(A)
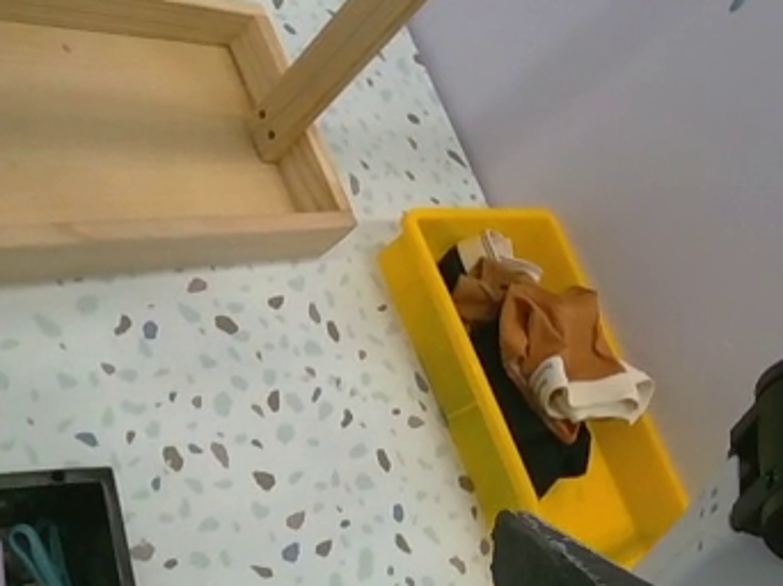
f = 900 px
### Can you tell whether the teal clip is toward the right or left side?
Left.

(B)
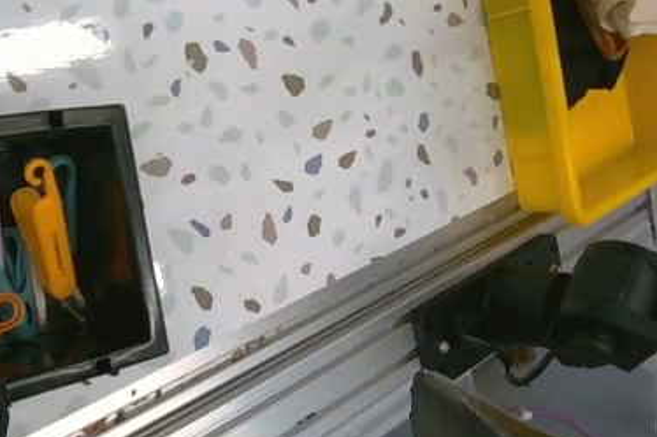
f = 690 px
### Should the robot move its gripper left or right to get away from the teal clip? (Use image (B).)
Right.

